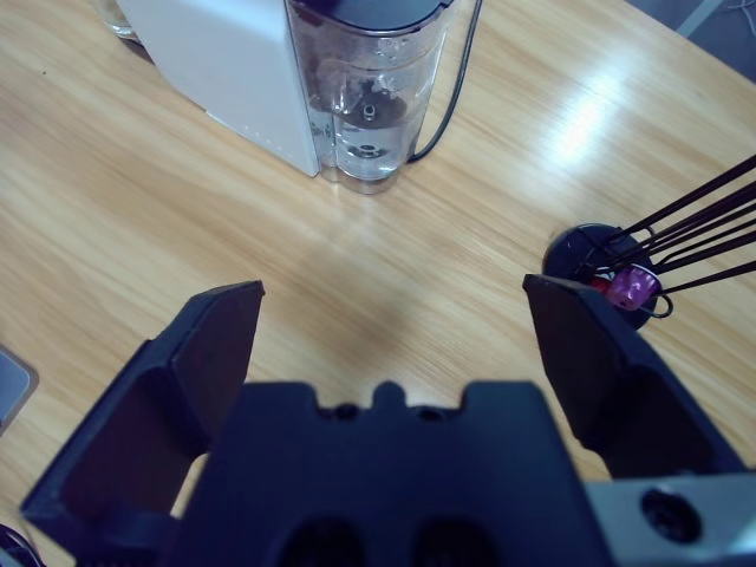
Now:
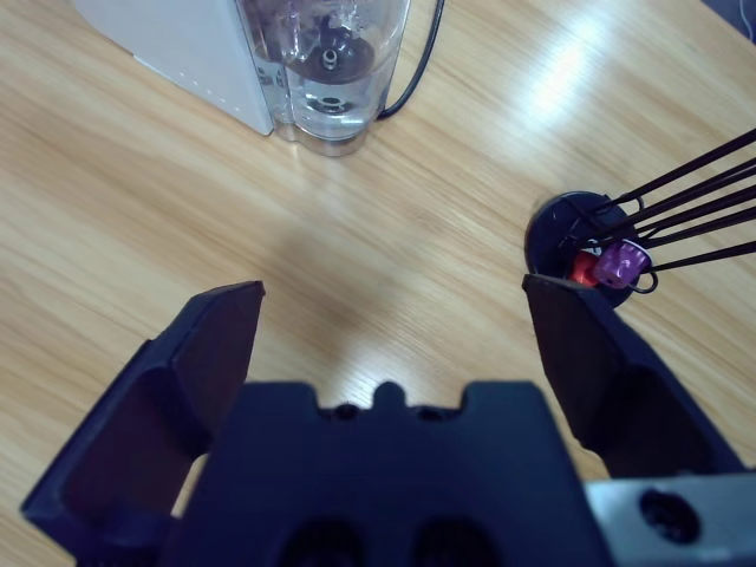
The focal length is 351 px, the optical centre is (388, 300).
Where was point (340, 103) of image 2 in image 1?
[375, 149]
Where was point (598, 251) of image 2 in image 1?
[611, 275]
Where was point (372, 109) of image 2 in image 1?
[403, 154]
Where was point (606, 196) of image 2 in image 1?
[619, 228]
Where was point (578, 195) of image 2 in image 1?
[592, 227]
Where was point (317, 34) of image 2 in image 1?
[359, 94]
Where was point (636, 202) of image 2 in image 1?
[646, 231]
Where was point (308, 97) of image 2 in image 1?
[349, 144]
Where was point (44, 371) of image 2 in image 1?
[111, 371]
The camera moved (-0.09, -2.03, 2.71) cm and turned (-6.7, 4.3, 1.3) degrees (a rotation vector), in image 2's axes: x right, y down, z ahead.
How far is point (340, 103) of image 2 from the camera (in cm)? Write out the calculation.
In image 1: (375, 149)
Lens distortion: small
Without the rotation = (375, 149) rotated by (6.7, -4.3, -1.3) degrees = (343, 97)
Shift in y = 97 − 103 = -6 px, too small to triangulate
Estimated depth ≈ 22.9 cm
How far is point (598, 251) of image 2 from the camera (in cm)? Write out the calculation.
In image 1: (611, 275)
Lens distortion: small
Without the rotation = (611, 275) rotated by (6.7, -4.3, -1.3) degrees = (578, 231)
Shift in x = 578 − 598 = -20 px
Pixels from centre = 578 − 388 = 190 px
Depth = (focal length × move right − pixels from centre × move ahead) ÷ shift = (351 × (-0.09) − 190 × 2.71) ÷ (-20) = (-31.59 − 514.9) ÷ (-20) = -546.49 ÷ (-20) = 27.3 cm
